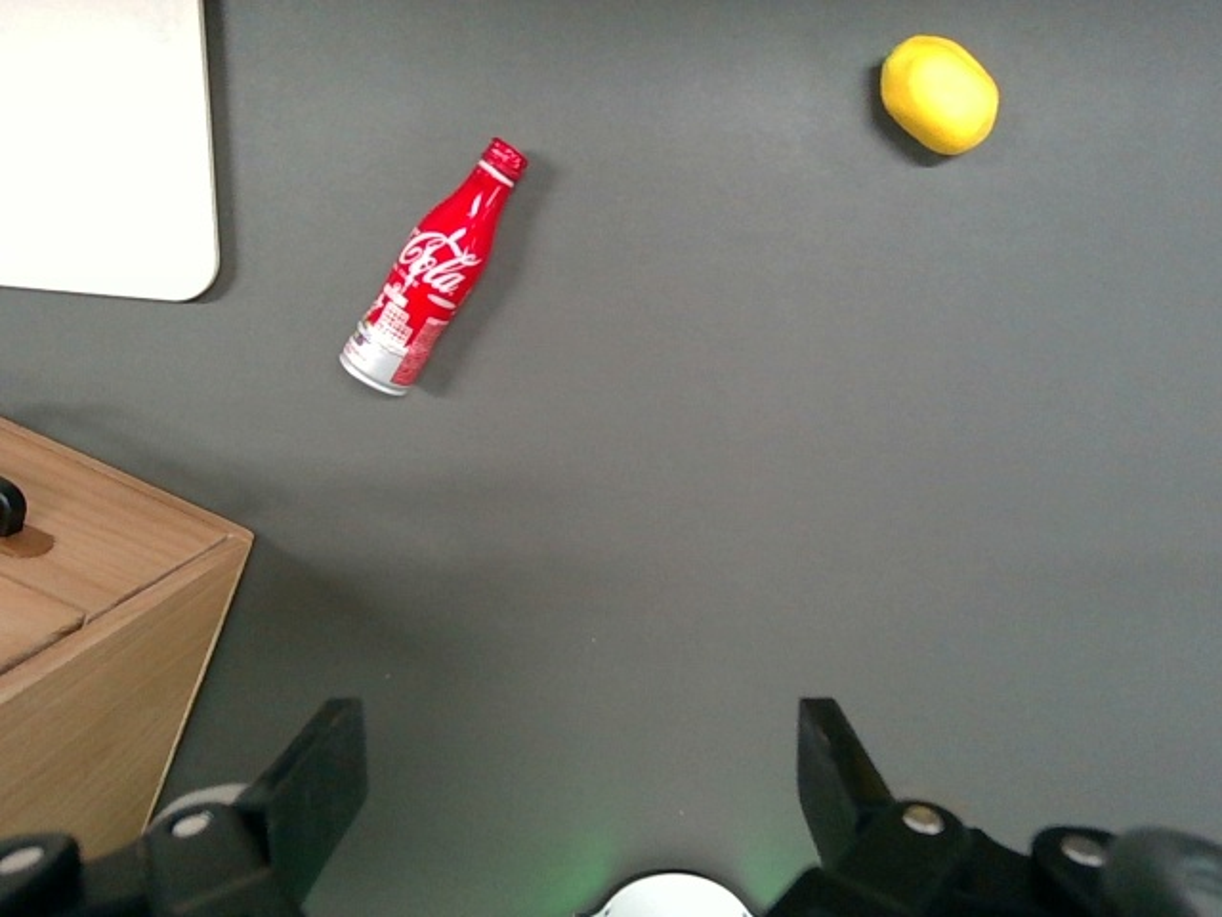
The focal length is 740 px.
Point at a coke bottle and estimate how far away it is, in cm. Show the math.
Pixel: (430, 270)
Edges: (368, 385), (510, 145)
Span in the image = sqrt((510 - 368)^2 + (385 - 145)^2) = 279 px
Actual span ≈ 18.7 cm
Distance = focal length * actual span / span in the image = 740 * 18.7 / 279 = 49.6 cm
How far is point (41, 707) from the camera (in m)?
0.38
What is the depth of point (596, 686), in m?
0.61
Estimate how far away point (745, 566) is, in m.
0.58
